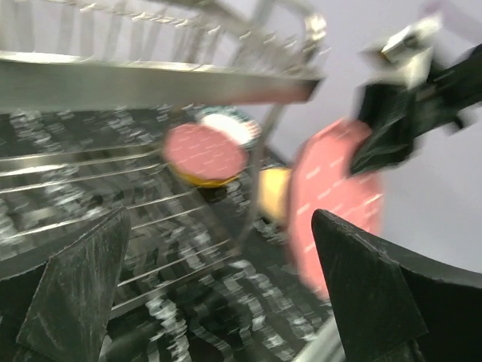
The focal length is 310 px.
how much further forward from the gripper tips to the pink plate @ [319, 186]
I need it in centimetres.

Approximately 14.0 cm.

Lateral offset direction of the pink plate @ [319, 186] relative to the TCP: left or right?

Right.

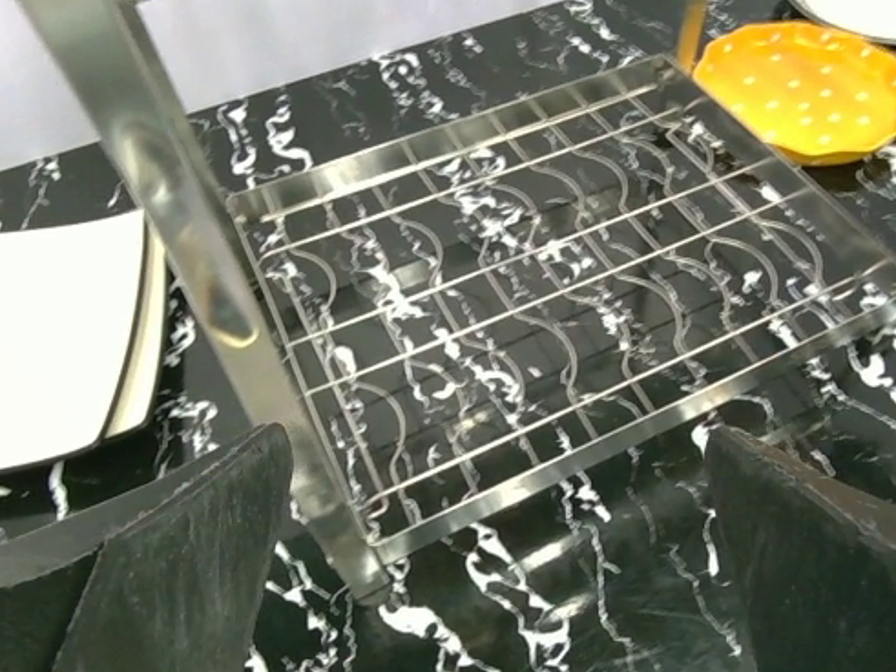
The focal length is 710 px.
how much further forward from the gripper tips to the rack @ [471, 307]
I need it in centimetres.

Approximately 28.5 cm.

Lateral offset direction of the rack @ [471, 307] relative to the TCP: left or right?

Left.

